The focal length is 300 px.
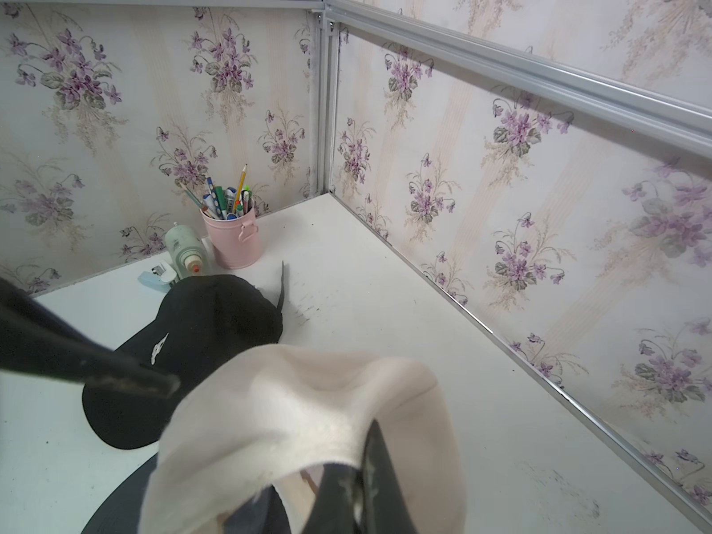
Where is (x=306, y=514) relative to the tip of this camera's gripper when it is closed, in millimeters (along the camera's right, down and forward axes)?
(-51, 184, 209)

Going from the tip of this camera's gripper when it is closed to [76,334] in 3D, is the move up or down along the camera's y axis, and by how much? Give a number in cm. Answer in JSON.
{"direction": "up", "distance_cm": 3.3}

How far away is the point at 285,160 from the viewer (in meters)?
0.759

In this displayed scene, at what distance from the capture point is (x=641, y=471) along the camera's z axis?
446 millimetres

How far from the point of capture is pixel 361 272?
2.095 feet

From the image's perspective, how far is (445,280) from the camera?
64.7 cm

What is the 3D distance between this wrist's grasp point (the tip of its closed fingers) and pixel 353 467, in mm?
22

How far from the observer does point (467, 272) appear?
602 millimetres

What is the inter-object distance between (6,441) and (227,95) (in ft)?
1.945

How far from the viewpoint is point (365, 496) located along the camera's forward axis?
0.069 metres

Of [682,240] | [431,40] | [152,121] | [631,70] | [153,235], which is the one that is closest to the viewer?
[631,70]

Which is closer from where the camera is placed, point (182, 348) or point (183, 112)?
point (182, 348)

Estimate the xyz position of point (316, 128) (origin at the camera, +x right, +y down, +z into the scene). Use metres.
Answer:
(-0.099, -0.327, 0.753)

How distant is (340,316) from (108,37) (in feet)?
1.791

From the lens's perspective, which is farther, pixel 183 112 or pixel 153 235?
pixel 153 235

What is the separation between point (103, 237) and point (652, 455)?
1.024 metres

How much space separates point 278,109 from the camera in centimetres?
67.3

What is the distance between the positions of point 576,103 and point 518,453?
1.435 feet

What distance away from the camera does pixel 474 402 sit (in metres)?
0.478

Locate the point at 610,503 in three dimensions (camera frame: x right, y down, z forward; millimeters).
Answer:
(344, 298, 406)

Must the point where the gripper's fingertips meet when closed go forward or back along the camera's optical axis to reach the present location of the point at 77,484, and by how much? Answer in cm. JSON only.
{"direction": "forward", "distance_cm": 25.8}

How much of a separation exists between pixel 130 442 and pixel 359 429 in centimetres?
45.5

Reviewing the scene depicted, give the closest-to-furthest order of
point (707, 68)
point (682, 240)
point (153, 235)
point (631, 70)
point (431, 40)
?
point (707, 68)
point (631, 70)
point (682, 240)
point (431, 40)
point (153, 235)

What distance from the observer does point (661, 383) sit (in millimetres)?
424

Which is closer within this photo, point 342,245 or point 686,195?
point 686,195

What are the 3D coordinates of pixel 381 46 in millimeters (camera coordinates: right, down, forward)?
(48, -389, 563)

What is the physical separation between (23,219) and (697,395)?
1048mm
